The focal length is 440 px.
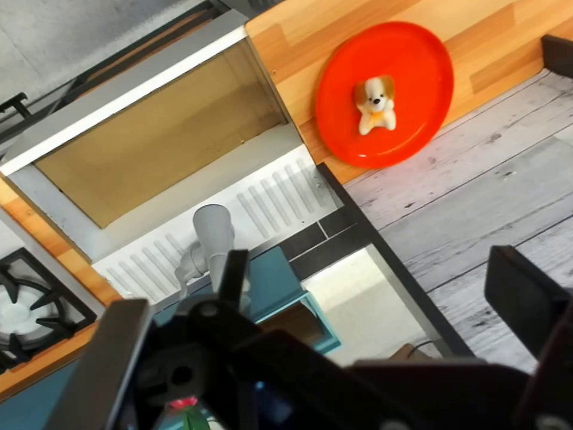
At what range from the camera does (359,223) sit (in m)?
0.466

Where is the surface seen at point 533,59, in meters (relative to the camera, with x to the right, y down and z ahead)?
(0.319, -0.201, 0.559)

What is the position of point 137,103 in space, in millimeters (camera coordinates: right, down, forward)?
(-193, -145, 574)

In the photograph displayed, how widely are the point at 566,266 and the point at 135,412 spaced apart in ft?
1.338

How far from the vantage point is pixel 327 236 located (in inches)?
23.04

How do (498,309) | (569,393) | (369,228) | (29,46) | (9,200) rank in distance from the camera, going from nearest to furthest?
(569,393) < (498,309) < (369,228) < (9,200) < (29,46)

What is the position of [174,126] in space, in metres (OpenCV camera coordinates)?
(-0.154, -0.122, 0.607)

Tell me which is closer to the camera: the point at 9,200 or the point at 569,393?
the point at 569,393

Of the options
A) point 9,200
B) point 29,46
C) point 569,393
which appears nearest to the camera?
point 569,393

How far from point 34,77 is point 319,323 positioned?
83.8 centimetres

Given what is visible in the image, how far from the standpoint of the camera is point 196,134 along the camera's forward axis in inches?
24.45

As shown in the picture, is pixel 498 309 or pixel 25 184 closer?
pixel 498 309

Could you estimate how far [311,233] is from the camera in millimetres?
606

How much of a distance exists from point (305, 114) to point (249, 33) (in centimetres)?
11.5

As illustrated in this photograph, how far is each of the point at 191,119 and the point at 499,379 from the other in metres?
0.572

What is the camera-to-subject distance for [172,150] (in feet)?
2.045

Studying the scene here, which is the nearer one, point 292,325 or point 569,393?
point 569,393

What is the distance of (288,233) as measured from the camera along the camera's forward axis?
0.619 m

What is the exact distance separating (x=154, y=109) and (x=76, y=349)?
341mm

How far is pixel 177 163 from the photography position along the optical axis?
0.635 metres

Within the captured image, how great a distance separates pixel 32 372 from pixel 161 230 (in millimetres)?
270

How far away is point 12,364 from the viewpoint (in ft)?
1.924

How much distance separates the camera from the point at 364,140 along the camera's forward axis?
56.3 cm
